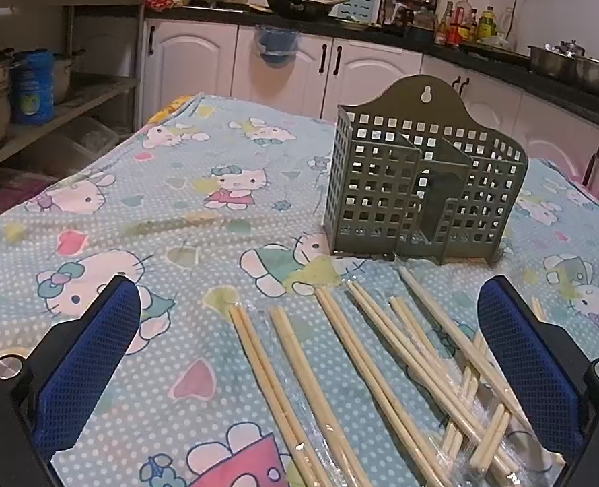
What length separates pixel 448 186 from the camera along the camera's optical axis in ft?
1.155

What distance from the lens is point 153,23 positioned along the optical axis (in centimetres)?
151.0

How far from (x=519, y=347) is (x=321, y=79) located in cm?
174.8

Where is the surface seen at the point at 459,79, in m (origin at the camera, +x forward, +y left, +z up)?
(1.306, -0.569, 0.560)

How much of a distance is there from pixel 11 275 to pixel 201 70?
1583mm

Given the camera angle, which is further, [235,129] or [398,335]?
[235,129]

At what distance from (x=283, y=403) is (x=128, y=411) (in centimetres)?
8.5

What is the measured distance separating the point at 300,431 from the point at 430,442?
7.2 cm

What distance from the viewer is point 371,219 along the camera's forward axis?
14.15 inches

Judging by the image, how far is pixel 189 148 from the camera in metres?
0.546

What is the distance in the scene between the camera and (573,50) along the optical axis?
995 mm

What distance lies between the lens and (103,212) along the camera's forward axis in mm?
366

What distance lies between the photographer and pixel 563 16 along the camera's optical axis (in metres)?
1.334

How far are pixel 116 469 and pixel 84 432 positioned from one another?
0.092 feet

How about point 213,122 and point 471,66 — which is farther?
point 471,66

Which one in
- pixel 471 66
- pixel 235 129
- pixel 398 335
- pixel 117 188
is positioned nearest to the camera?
pixel 398 335

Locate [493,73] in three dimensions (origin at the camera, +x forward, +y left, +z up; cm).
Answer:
(106.8, -58.6, 48.9)

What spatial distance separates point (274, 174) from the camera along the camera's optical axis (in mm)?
510

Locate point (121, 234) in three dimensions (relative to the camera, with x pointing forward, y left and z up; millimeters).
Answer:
(340, 155, 4)

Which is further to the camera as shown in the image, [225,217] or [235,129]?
[235,129]

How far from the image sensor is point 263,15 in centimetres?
152.4

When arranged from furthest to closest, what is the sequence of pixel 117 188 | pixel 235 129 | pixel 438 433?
pixel 235 129 → pixel 117 188 → pixel 438 433
